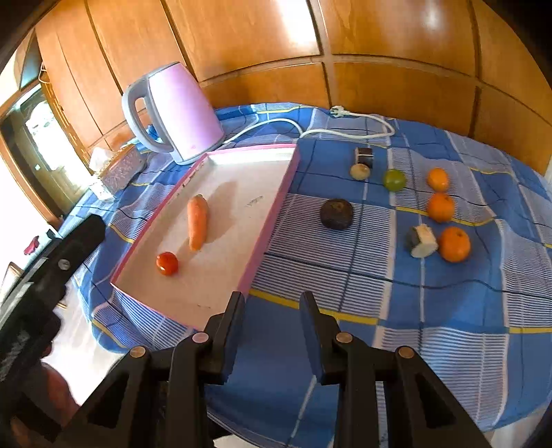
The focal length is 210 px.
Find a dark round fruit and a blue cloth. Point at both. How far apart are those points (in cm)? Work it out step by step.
Dark round fruit: at (336, 212), depth ~ 22.5 cm
Blue cloth: at (424, 297), depth ~ 15.7 cm
Offset across the image ~ 11.2 cm
Depth offset = 22.5 - 15.7 = 6.8 cm
Total distance = sqrt(offset across the image**2 + depth offset**2) = sqrt(11.2**2 + 6.8**2) = 13.1 cm
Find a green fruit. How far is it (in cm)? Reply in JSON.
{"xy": [393, 177], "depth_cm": 24.1}
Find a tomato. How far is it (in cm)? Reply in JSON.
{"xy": [167, 262], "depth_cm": 22.7}
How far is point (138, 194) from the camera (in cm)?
44.2
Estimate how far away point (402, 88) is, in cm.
32.0
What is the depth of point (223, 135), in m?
0.450
